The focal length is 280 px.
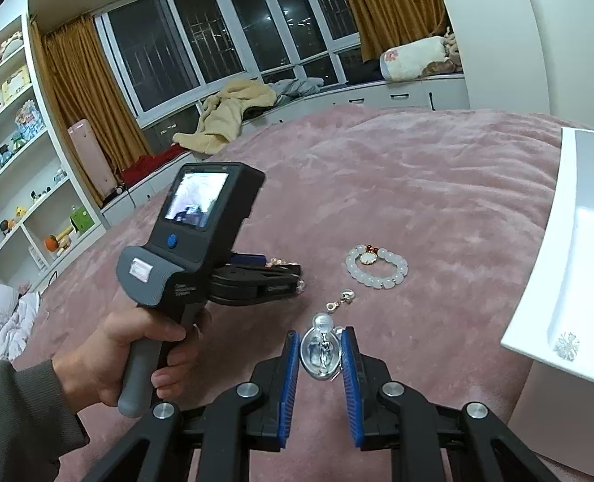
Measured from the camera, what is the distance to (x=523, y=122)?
0.382 metres

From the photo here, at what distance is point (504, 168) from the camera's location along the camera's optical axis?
11.81 inches

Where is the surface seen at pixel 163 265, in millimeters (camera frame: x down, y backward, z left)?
(14, -161, 85)

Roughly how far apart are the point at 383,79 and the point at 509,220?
69.39 inches

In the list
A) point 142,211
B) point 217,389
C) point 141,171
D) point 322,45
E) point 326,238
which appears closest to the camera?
point 217,389

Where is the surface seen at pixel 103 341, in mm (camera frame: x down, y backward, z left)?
(65, -147, 136)

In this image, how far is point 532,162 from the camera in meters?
0.280

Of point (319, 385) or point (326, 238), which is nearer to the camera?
point (319, 385)

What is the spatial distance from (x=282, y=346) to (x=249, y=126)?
1900mm

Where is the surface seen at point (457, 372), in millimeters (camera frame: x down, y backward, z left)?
(83, -141, -103)

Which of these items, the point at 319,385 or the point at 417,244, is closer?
the point at 319,385

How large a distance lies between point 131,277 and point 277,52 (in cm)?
310.4

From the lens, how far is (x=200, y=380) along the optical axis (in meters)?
0.227

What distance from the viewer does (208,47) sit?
2054 mm

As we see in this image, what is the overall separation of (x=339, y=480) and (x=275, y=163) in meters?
0.594

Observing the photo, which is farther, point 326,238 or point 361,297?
point 326,238

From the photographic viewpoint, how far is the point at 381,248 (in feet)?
0.914

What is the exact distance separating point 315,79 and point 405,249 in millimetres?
2296

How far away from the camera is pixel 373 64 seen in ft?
5.305

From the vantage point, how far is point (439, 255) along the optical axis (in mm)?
233

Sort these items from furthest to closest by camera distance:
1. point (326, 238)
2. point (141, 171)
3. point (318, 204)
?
point (141, 171), point (318, 204), point (326, 238)

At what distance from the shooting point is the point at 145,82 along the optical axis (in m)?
1.807

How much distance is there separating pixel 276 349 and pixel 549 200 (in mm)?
349
